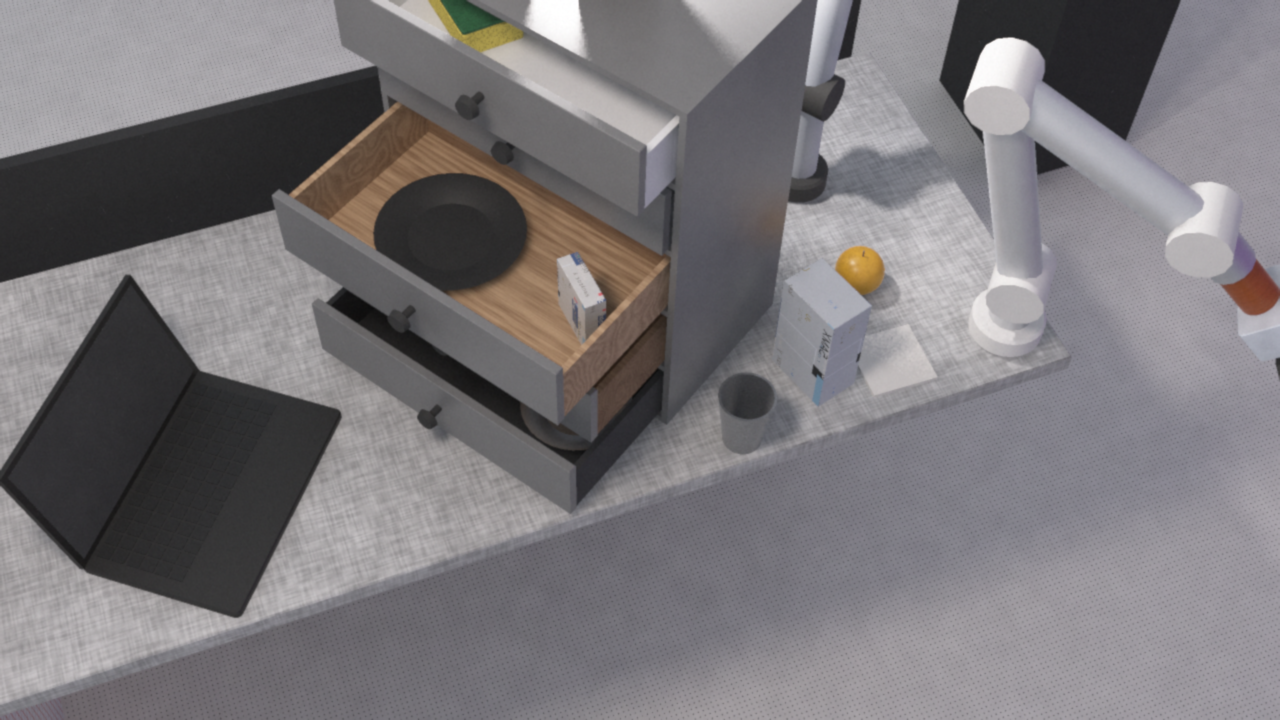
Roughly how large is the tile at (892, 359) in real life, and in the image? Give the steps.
Physical size: about 8.9 cm
Edges: (859, 369), (922, 351)
Apparent size = sqrt((922 - 859)^2 + (369 - 351)^2) = 66 px
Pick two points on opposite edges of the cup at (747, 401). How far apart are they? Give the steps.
Physical size: about 10.2 cm
Edges: (747, 372), (747, 453)
Apparent size = 453 - 372 = 81 px
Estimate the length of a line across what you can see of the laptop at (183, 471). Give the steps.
Physical size: about 31.5 cm
Edges: (52, 388), (282, 535)
Apparent size = sqrt((282 - 52)^2 + (535 - 388)^2) = 273 px
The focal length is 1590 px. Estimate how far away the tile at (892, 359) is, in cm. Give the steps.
Distance = focal length * physical size / apparent size = 1590 * 8.9 / 66 = 214.4 cm
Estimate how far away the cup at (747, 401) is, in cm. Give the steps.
Distance = focal length * physical size / apparent size = 1590 * 10.2 / 81 = 200.2 cm
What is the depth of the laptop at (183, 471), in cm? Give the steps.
Distance = focal length * physical size / apparent size = 1590 * 31.5 / 273 = 183.5 cm
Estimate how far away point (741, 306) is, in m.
2.033
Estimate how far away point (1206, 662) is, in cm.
284.0
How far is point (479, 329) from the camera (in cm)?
170.6
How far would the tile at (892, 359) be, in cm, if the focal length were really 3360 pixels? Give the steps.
Distance = focal length * physical size / apparent size = 3360 * 8.9 / 66 = 453.1 cm
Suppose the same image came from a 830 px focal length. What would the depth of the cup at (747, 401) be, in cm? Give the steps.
Distance = focal length * physical size / apparent size = 830 * 10.2 / 81 = 104.5 cm
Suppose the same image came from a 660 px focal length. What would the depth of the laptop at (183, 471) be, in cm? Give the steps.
Distance = focal length * physical size / apparent size = 660 * 31.5 / 273 = 76.2 cm
